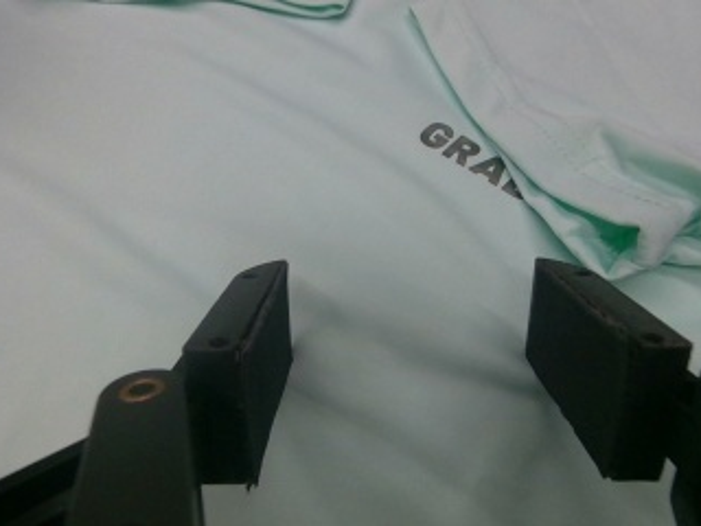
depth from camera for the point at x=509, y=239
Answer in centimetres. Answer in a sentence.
The point at x=509, y=239 is at a depth of 10.9 centimeters.
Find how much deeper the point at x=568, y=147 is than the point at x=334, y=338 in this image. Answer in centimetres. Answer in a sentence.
Subtracting the depth of the point at x=334, y=338 from that of the point at x=568, y=147 gives 2.9 centimeters.
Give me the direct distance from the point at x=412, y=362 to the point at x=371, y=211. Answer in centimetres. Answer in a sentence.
Measured point to point, the point at x=412, y=362 and the point at x=371, y=211 are 4.2 centimeters apart.
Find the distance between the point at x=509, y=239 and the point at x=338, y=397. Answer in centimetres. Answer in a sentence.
A straight line from the point at x=509, y=239 to the point at x=338, y=397 would be 5.2 centimeters long.
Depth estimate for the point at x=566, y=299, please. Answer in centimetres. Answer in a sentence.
The range from the camera to the point at x=566, y=299 is 7.8 centimeters.
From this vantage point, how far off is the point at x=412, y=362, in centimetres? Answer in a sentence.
In camera coordinates, the point at x=412, y=362 has a depth of 10.6 centimeters.
